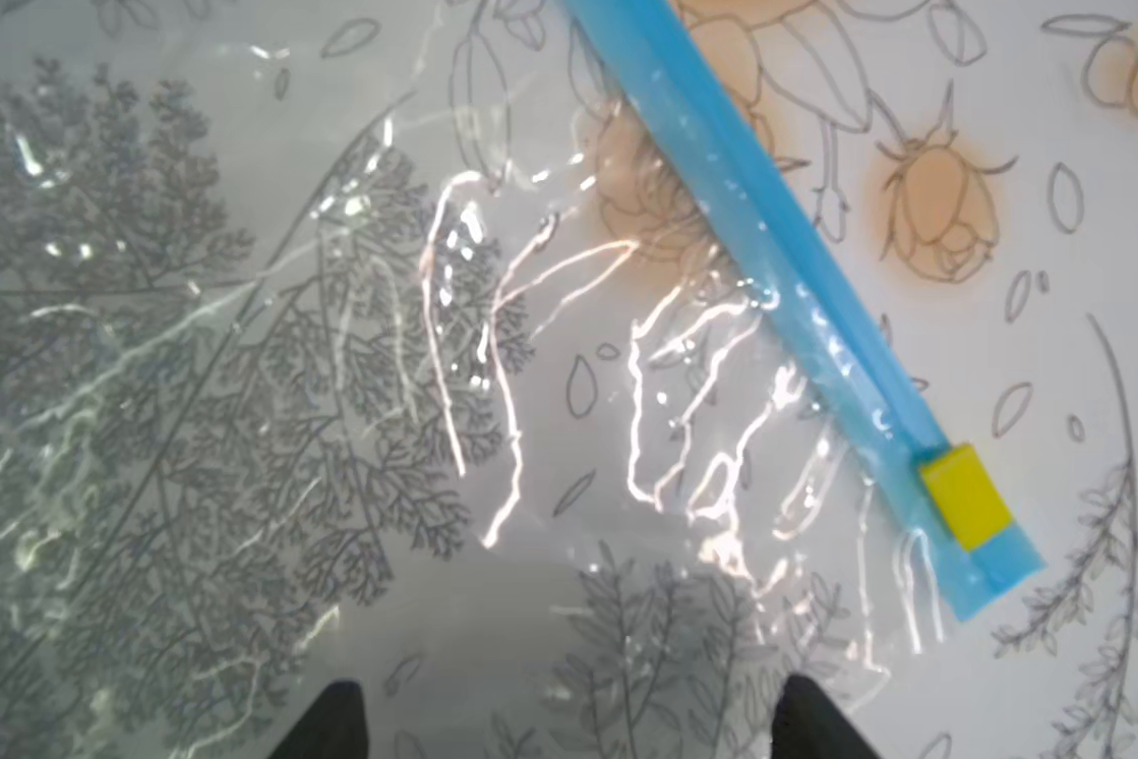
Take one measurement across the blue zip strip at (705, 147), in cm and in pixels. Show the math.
Physical size ≈ 1.2 cm
Edge pixels: (674, 168), (746, 122)
Size in pixels = sqrt((746 - 674)^2 + (168 - 122)^2) = 85 px
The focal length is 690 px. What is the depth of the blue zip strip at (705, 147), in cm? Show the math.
Distance = focal length * physical size / size in pixels = 690 * 1.2 / 85 = 9.7 cm
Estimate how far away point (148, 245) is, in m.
0.097
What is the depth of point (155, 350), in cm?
9.8
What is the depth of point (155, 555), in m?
0.101
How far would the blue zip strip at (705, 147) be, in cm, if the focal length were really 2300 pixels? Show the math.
Distance = focal length * physical size / size in pixels = 2300 * 1.2 / 85 = 32.5 cm
